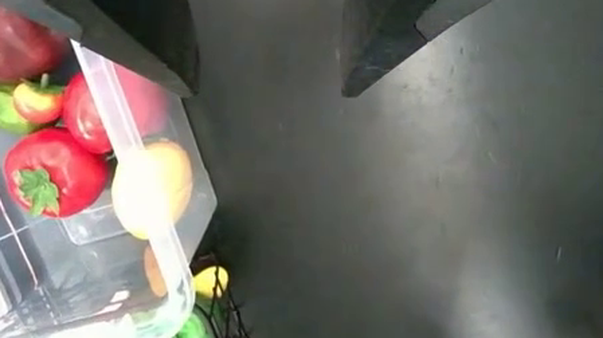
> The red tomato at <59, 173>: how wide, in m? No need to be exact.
0.07
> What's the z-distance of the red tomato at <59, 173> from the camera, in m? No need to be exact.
0.31
